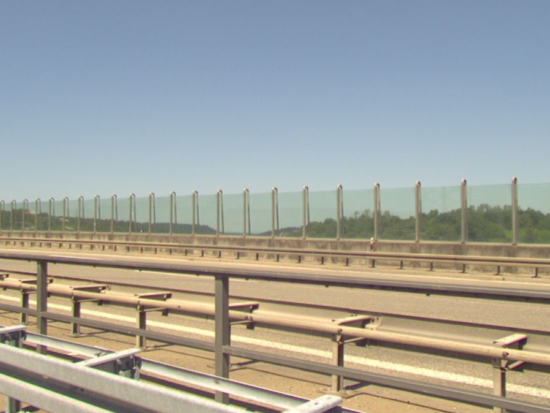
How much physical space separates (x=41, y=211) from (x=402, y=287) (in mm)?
35737

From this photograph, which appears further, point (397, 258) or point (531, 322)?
point (397, 258)

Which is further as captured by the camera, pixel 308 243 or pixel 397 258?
pixel 308 243

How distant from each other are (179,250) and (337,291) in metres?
18.8

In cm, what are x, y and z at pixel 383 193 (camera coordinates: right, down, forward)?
(473, -57, 2691)

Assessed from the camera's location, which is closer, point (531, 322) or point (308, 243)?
point (531, 322)

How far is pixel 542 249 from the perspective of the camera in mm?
22368

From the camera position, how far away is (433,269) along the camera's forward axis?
25083 mm

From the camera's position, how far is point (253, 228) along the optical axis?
32.2m

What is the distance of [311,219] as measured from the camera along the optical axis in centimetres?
2942

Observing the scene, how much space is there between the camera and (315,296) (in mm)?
14944

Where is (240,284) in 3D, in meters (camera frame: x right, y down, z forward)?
(-1.04, 2.24, 18.01)

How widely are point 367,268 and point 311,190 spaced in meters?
5.09

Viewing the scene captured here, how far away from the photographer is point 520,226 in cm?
2286

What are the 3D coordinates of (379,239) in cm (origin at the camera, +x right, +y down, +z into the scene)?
(455, 141, 2677)

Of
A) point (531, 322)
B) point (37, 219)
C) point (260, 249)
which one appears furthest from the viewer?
point (37, 219)

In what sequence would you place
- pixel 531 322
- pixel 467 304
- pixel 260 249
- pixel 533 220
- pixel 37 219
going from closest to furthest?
1. pixel 531 322
2. pixel 467 304
3. pixel 533 220
4. pixel 260 249
5. pixel 37 219

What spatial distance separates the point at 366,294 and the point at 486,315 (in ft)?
14.2

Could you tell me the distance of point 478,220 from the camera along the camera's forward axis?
79.4ft

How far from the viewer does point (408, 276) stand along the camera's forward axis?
23752 mm

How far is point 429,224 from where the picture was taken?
25509mm

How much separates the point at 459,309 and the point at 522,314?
1201 mm

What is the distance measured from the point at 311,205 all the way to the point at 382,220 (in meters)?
4.10
